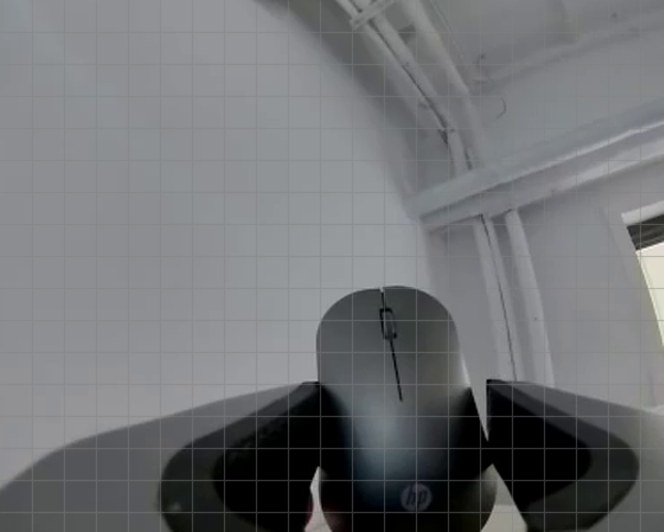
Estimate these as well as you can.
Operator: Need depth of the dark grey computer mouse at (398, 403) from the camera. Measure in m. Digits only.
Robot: 0.085
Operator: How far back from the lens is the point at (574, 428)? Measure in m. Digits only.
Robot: 0.040
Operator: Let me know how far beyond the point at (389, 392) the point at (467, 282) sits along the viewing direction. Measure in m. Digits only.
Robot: 1.470
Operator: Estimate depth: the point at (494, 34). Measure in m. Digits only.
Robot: 1.340
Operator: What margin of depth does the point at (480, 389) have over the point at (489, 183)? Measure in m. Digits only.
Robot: 0.220
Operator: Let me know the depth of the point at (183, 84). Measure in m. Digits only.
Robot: 0.654
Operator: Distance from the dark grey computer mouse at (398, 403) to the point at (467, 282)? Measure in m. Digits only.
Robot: 1.697
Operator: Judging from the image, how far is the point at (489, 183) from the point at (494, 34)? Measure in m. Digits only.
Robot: 1.416
